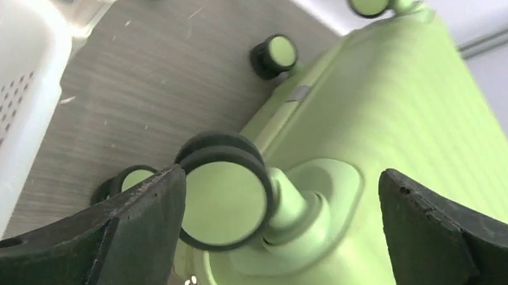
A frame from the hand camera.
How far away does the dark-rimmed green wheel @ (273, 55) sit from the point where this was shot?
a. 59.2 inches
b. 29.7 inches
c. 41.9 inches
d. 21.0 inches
d

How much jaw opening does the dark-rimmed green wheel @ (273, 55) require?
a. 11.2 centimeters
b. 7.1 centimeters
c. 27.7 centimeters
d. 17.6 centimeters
b

